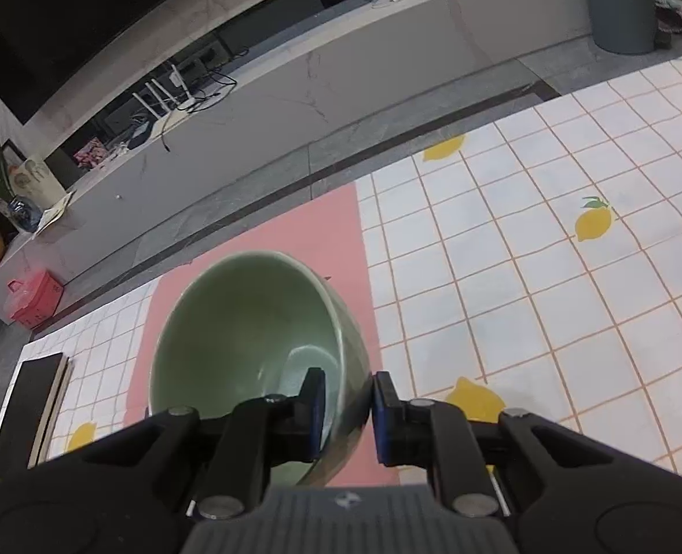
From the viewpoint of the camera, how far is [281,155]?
1478 mm

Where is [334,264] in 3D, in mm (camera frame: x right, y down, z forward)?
(-6, -12, 414)

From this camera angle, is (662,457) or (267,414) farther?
(662,457)

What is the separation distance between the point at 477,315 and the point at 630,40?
129.6cm

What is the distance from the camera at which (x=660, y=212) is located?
278 millimetres

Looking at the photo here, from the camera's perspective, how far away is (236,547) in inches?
1.84

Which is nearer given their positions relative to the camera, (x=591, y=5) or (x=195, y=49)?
(x=591, y=5)

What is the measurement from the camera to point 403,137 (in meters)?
1.243

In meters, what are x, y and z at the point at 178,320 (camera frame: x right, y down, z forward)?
(-0.064, 0.017, 0.161)

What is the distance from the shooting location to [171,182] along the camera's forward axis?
1.501 meters

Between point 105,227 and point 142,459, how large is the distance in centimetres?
181.6

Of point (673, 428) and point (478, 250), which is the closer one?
point (673, 428)

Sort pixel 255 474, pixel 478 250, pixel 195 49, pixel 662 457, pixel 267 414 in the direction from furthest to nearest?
pixel 195 49
pixel 478 250
pixel 662 457
pixel 267 414
pixel 255 474

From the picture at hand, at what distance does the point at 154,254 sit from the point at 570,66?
1569mm

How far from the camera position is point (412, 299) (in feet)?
1.138

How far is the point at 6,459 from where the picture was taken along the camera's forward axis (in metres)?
0.443

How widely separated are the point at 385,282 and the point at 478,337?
3.99 inches

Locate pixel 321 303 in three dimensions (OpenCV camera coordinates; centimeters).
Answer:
(-0.7, 1.0, 16.0)

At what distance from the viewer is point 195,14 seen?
1291 mm

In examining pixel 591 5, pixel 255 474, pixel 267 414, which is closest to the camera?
pixel 255 474

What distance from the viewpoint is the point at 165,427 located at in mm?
83

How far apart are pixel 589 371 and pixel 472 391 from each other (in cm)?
8.1

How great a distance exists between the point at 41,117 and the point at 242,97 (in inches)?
38.52
